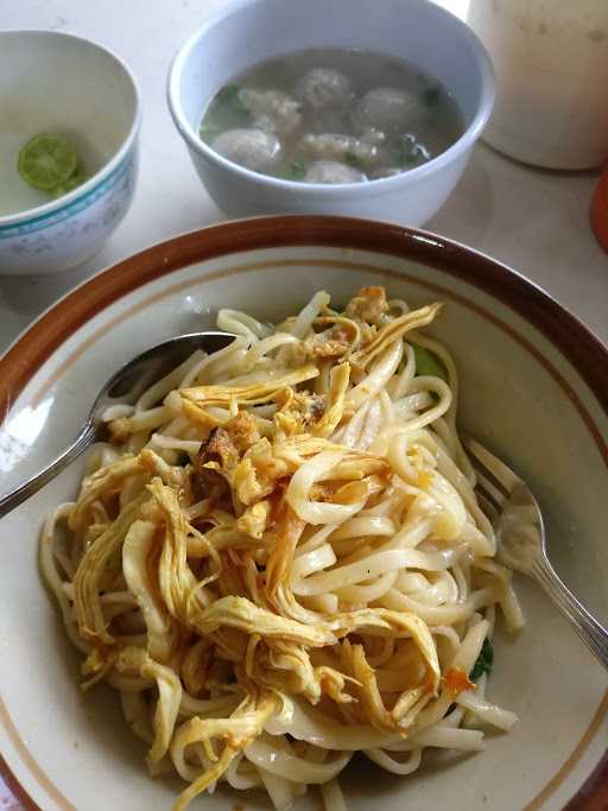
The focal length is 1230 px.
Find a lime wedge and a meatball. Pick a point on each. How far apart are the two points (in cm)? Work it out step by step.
Lime wedge: at (46, 162), depth ≈ 51.1 cm
Meatball: at (388, 109), depth ≈ 51.4 cm
Difference in the image plane ≈ 14.4 cm
Depth difference = 51.4 - 51.1 = 0.3 cm
Straight-line distance = √(difference in the image plane² + depth difference²) = √(14.4² + 0.3²) = 14.4 cm
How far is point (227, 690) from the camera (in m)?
0.406
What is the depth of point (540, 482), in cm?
43.1
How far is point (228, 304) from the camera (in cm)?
46.0
